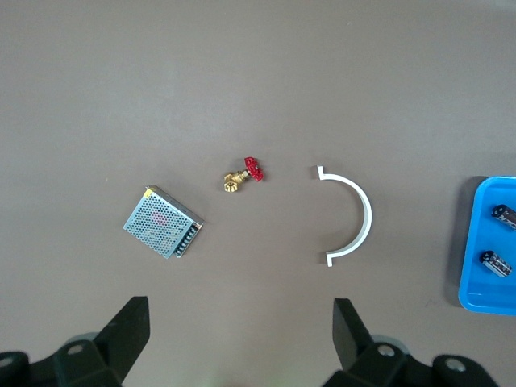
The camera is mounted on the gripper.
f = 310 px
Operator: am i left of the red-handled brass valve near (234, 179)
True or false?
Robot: false
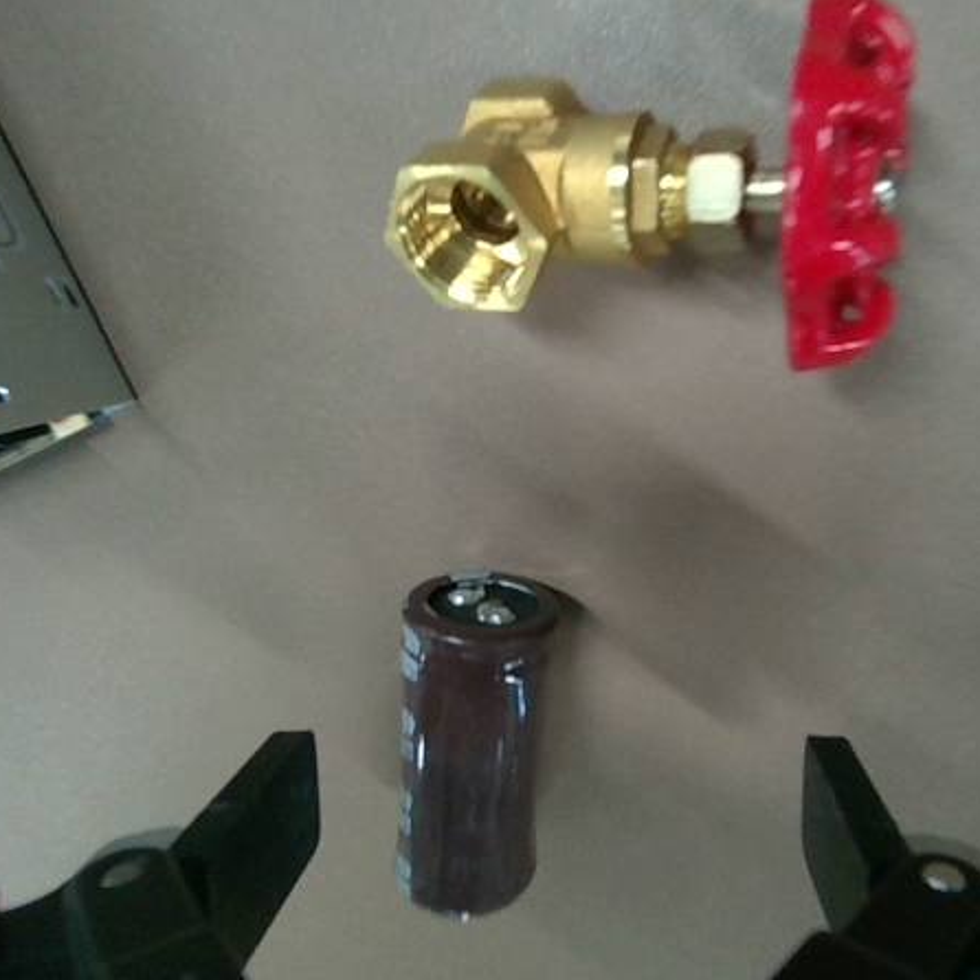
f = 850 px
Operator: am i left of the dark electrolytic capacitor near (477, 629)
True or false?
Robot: false
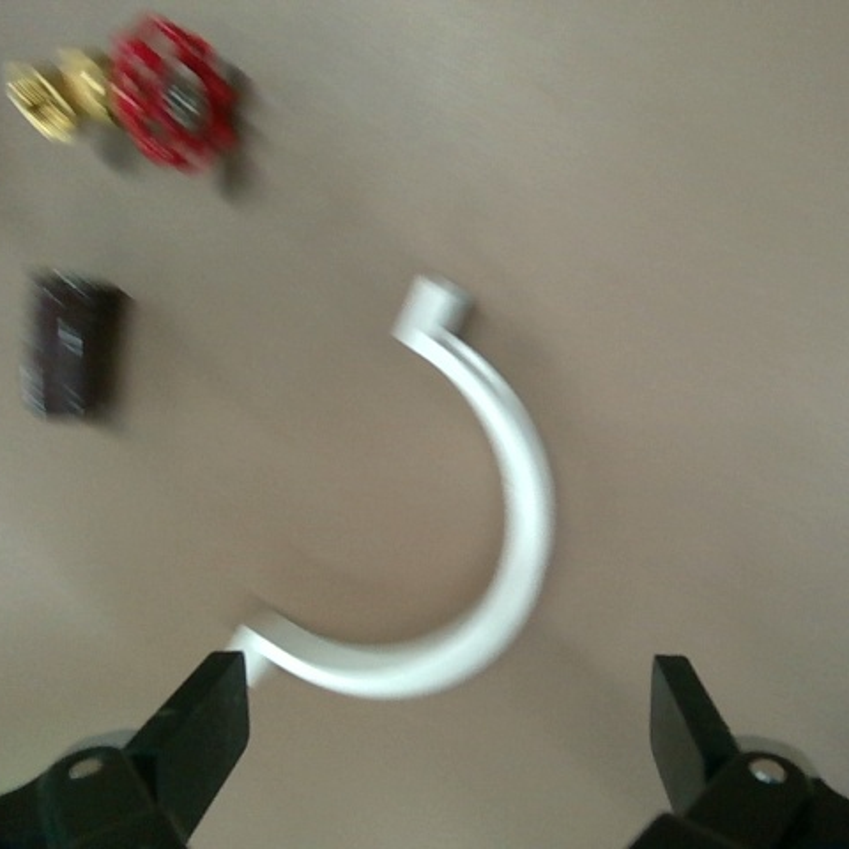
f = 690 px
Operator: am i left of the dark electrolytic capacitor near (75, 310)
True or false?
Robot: false
